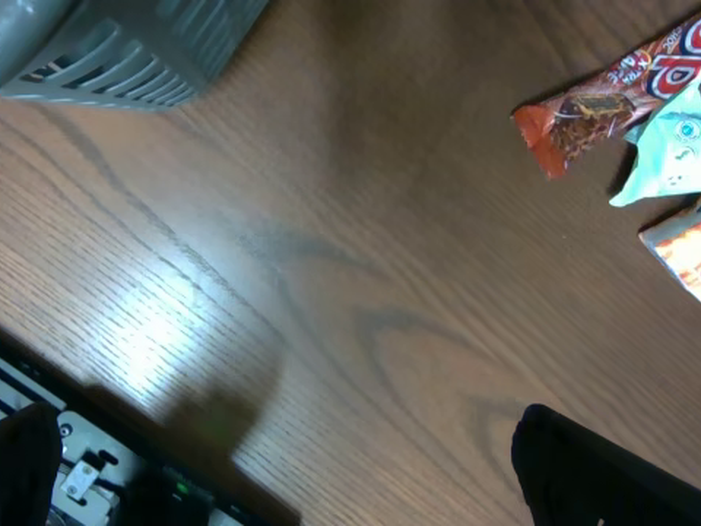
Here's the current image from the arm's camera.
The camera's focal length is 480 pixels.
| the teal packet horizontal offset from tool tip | Right 246 mm. |
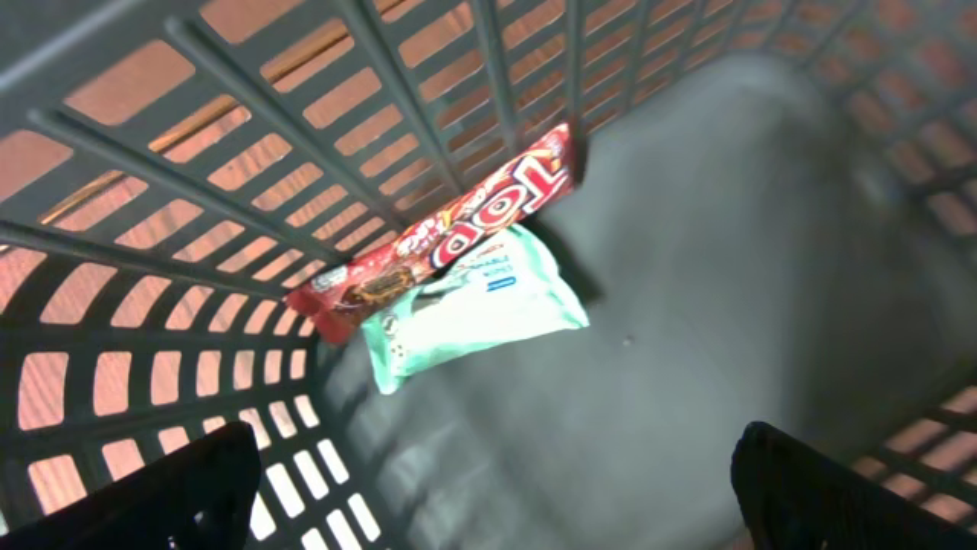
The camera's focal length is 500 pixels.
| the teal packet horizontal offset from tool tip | Right 4 mm. |
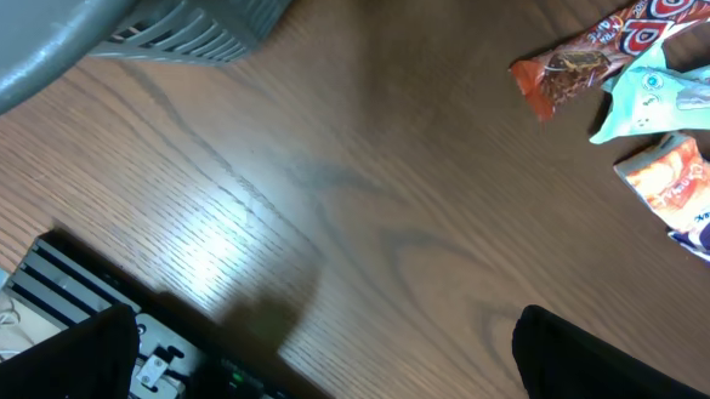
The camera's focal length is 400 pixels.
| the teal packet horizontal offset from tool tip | Right 245 mm. |
